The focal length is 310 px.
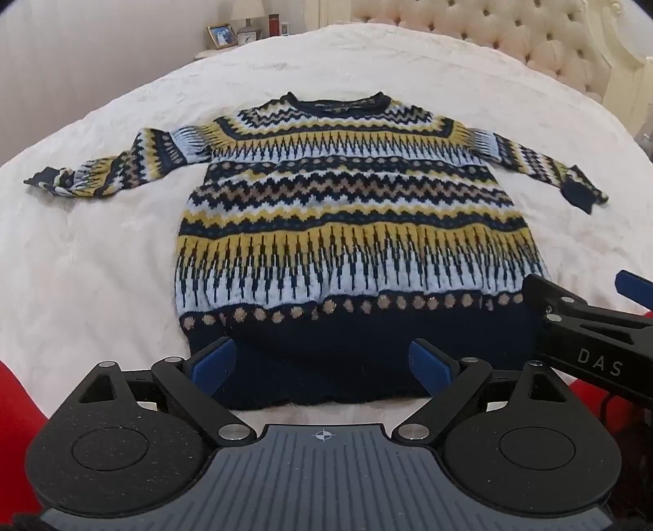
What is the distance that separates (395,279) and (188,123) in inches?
17.29

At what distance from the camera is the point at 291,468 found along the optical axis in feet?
0.167

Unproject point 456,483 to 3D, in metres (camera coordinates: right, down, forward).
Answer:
(0.026, 0.040, 0.044)

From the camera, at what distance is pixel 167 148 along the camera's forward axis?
15.12 inches

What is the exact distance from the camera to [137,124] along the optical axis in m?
0.446

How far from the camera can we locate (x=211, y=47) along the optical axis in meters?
1.233

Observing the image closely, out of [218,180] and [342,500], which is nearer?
[342,500]

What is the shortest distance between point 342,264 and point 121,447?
0.713ft

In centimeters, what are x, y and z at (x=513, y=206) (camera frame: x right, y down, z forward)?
(22.1, -7.9, 29.8)

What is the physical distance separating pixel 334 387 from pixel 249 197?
21.3 cm

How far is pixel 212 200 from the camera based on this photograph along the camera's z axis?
0.291 meters

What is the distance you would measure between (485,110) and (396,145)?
0.345 meters

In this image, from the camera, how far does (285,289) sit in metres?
0.243

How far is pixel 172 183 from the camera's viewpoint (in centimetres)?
33.0

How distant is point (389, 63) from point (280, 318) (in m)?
0.837

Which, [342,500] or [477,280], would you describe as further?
[477,280]

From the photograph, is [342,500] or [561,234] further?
[561,234]

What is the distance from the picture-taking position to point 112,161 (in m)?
0.360

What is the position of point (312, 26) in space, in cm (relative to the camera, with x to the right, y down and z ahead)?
(-5.2, -124.4, 115.8)

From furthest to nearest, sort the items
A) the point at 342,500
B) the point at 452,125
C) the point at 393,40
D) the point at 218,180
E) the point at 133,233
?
the point at 393,40, the point at 452,125, the point at 218,180, the point at 133,233, the point at 342,500

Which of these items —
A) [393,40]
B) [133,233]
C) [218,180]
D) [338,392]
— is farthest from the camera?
[393,40]

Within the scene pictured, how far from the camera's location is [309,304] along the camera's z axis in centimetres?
23.1

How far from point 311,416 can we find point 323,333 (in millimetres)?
60
